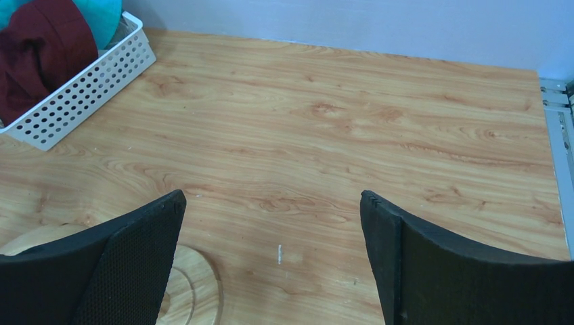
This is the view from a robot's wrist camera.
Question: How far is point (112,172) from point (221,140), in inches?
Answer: I'd say 7.5 in.

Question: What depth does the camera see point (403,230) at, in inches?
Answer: Around 3.8 in.

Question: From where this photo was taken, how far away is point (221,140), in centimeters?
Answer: I'd say 50.1 cm.

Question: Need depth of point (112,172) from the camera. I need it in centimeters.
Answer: 48.8 cm from the camera.

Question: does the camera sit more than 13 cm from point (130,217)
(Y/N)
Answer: N

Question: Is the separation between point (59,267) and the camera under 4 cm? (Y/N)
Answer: N

